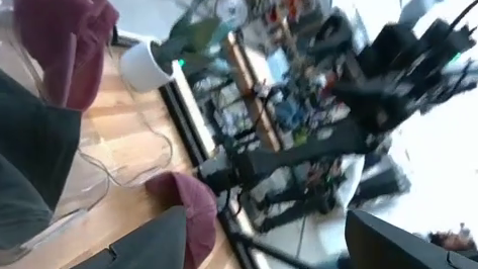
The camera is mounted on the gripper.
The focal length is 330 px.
1. Self-check: in my camera frame, up or down to aim at the cloth located at x=66, y=18?
up
